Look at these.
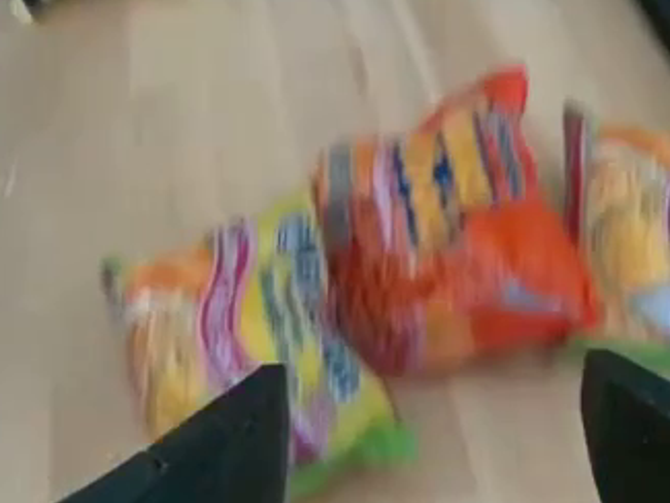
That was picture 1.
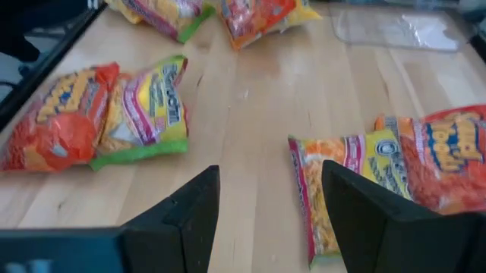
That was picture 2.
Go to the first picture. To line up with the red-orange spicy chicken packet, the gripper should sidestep right.
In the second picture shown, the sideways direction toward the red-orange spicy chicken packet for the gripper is left.
